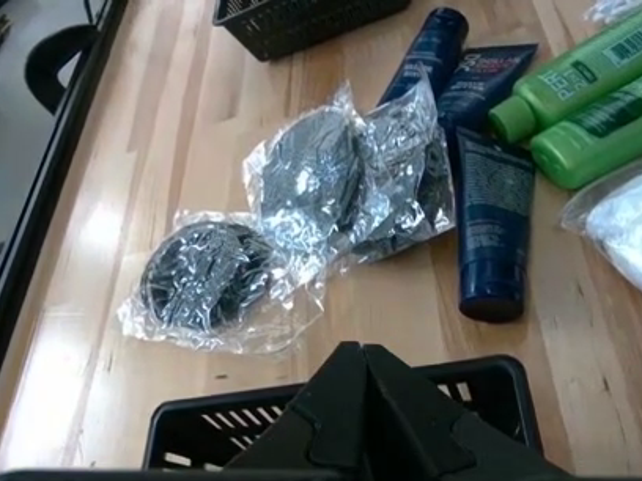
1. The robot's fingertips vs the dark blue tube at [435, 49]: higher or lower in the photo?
lower
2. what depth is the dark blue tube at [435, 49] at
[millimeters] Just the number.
310
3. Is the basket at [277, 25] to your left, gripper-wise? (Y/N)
Y
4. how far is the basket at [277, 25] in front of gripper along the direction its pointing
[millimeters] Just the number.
335
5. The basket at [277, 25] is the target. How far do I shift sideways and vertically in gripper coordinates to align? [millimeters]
40 left; 111 up
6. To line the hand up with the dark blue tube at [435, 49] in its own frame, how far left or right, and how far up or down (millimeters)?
62 right; 87 up
